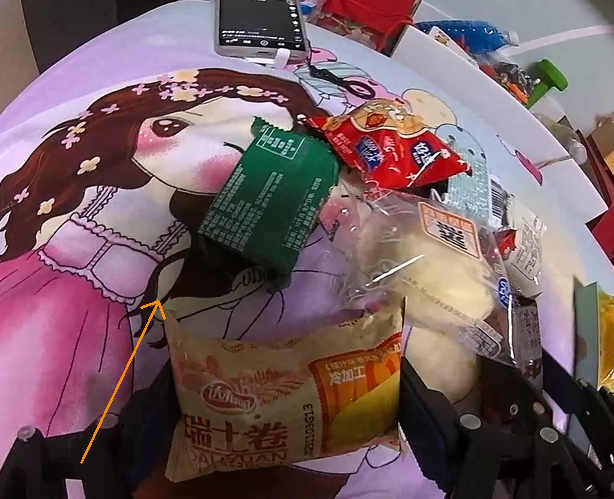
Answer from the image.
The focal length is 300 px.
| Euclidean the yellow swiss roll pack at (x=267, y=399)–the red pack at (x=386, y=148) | 4.9 inches. |
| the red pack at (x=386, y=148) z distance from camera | 5.6 inches. |
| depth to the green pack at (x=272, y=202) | 4.9 inches. |
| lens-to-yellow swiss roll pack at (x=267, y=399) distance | 3.2 inches. |
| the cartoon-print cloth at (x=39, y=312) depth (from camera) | 3.7 inches. |
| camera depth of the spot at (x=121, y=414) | 2.6 inches. |
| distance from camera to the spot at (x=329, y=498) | 4.0 inches. |
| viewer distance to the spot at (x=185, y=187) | 5.6 inches. |
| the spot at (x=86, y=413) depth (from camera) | 3.4 inches. |
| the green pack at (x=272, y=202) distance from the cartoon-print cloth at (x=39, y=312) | 4.6 inches. |
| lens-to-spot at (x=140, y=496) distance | 3.1 inches. |
